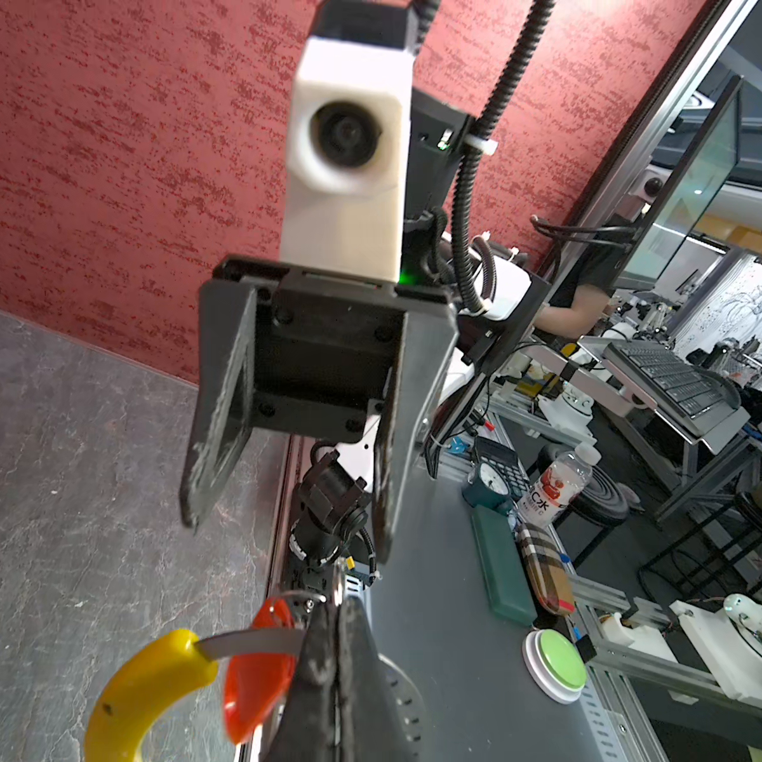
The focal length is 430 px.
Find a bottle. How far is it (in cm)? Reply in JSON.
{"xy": [568, 474], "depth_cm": 78.7}
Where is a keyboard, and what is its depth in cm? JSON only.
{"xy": [669, 379], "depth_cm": 59.1}
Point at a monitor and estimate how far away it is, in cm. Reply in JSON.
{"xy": [682, 192], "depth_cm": 53.7}
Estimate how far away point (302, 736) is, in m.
0.061
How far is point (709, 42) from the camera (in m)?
0.553
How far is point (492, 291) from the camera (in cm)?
35.9
